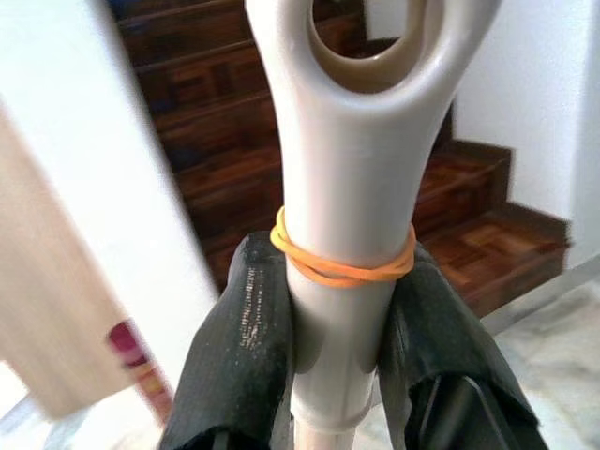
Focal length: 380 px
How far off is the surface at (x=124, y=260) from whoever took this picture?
Around 54.5 cm.
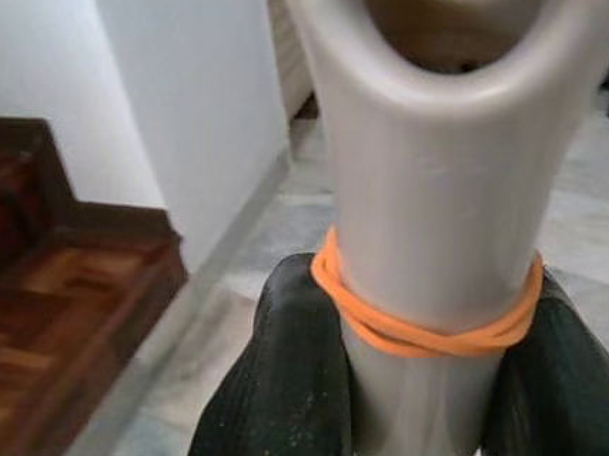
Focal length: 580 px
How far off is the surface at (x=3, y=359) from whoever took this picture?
Around 90.2 cm.
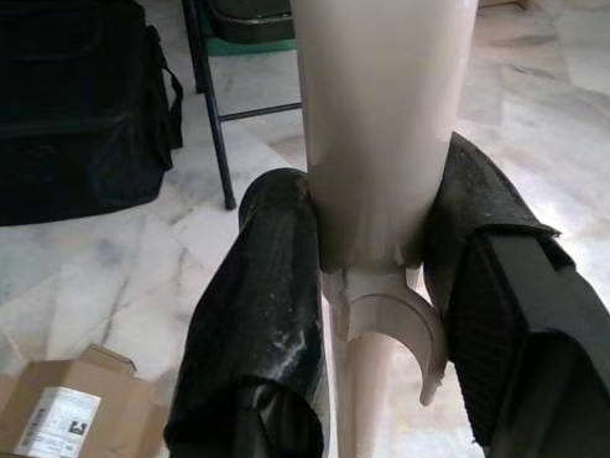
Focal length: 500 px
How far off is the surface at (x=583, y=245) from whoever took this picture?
Around 97.9 cm.
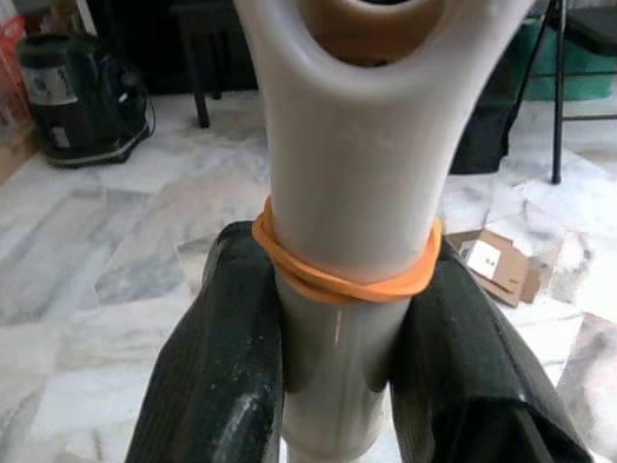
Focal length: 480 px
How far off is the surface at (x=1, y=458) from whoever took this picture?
Around 85.9 cm.
